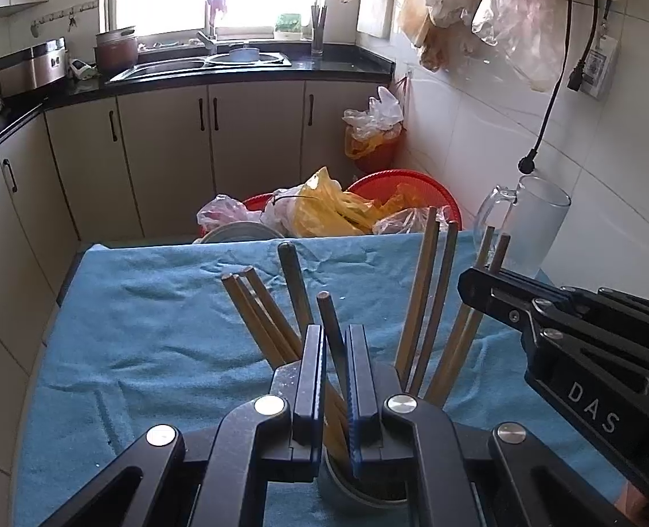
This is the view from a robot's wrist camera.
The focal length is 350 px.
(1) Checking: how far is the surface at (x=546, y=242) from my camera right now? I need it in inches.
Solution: Approx. 16.2 in
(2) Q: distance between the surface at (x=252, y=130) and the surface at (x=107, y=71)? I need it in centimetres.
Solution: Approx. 82.2 cm
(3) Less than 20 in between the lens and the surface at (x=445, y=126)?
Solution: No
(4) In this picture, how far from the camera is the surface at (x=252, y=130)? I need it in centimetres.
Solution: Approx. 128.2 cm
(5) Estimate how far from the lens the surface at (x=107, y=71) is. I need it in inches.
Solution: Approx. 48.3 in
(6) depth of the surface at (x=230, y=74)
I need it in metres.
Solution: Approx. 1.114 m
